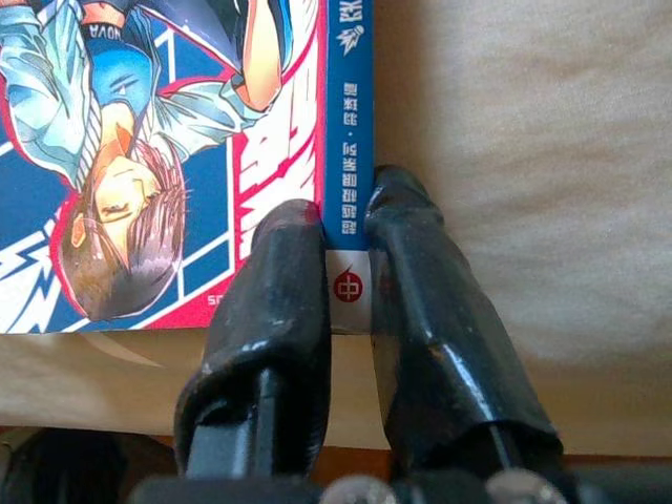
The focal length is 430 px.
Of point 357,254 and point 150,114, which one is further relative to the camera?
point 150,114

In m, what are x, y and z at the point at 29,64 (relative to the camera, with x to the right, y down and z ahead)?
(-0.106, -0.065, 0.148)

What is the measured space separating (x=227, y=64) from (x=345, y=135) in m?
0.05

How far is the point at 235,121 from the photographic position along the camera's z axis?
11.7cm

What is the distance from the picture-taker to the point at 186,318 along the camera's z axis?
0.416ft

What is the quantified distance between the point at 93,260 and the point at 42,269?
21mm

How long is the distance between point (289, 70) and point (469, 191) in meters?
0.06

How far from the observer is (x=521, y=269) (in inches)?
4.13

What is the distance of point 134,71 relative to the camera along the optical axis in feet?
0.44

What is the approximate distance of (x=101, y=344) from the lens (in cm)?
16.4

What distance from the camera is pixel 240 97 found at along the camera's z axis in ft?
0.38

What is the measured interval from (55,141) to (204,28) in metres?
0.07

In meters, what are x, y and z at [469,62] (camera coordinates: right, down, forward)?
(0.033, -0.044, 0.099)

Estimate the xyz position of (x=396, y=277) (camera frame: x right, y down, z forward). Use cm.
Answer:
(1.0, 0.5, 6.4)

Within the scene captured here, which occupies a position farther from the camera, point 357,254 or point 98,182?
point 98,182

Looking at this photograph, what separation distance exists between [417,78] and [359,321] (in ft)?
0.20

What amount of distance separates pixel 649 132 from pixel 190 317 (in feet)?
0.41

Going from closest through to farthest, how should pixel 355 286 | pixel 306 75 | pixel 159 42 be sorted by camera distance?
1. pixel 355 286
2. pixel 306 75
3. pixel 159 42

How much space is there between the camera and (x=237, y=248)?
0.401 feet

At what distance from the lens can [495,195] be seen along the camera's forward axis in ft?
0.34

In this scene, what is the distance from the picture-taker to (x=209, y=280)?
125mm

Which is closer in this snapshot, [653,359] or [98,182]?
[653,359]

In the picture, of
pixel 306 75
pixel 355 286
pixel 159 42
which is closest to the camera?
pixel 355 286
